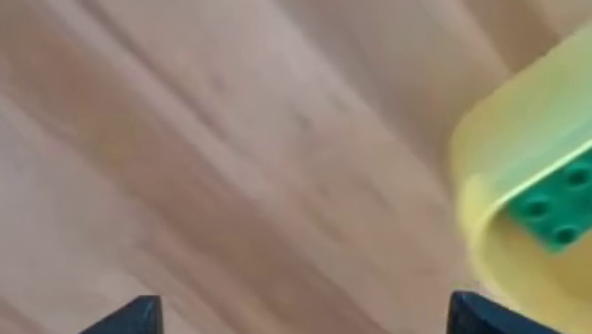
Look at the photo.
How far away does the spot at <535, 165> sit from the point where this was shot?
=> 15.8 centimetres.
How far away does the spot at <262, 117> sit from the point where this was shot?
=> 21.8 centimetres.
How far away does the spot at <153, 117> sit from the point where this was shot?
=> 21.6 centimetres.
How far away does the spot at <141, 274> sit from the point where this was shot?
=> 24.5 centimetres.
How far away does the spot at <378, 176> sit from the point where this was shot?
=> 23.0 centimetres.
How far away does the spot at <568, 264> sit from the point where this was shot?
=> 24.9 centimetres.
